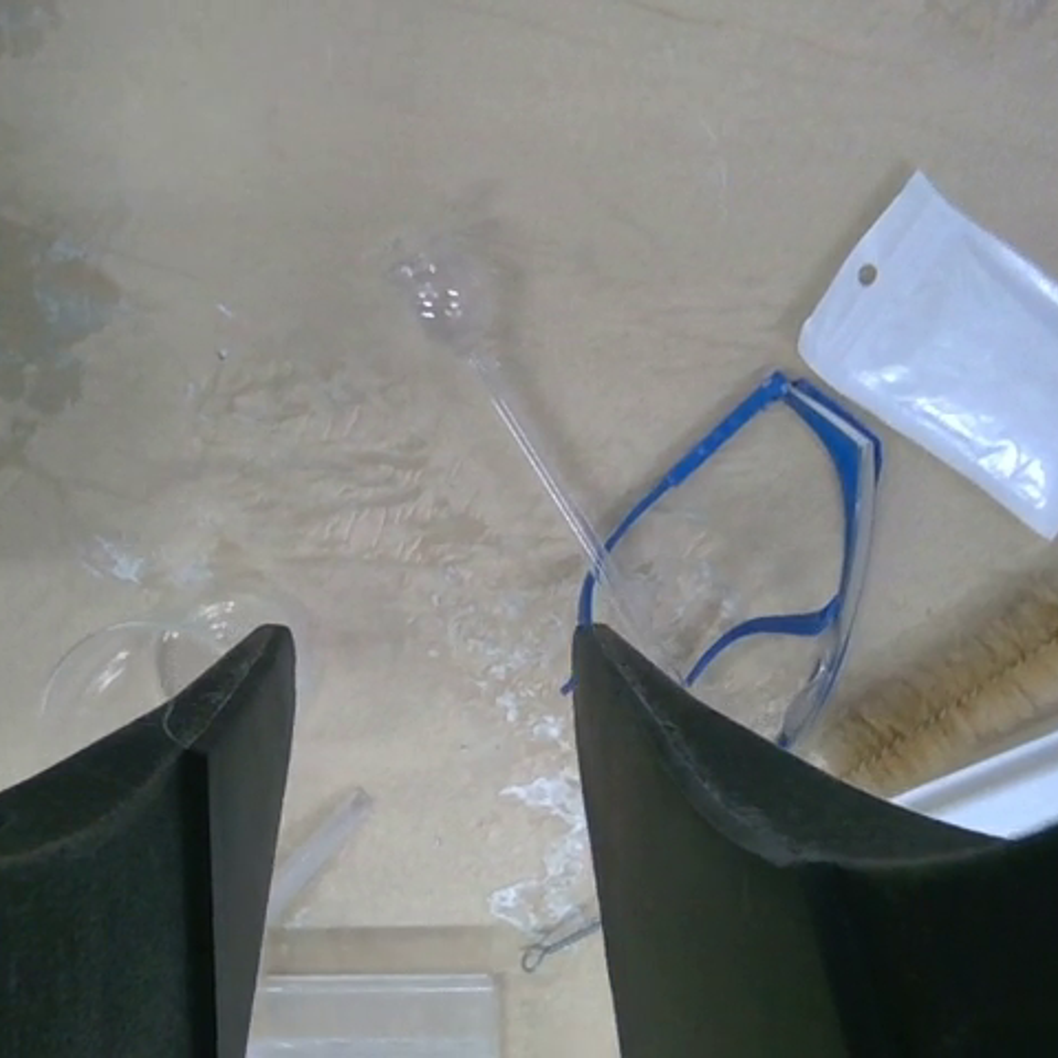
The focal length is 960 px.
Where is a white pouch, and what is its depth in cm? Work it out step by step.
Position in the image: (948, 336)
Opposite edges: (921, 446), (1045, 277)
Span in the image = √((1045 − 921)² + (446 − 277)²) = 210 px
True span ≈ 5.8 cm
Distance = focal length × true span / span in the image = 960 × 5.8 / 210 = 26.5 cm
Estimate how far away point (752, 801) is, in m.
0.080
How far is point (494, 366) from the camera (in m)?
0.282
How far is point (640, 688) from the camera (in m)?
0.112
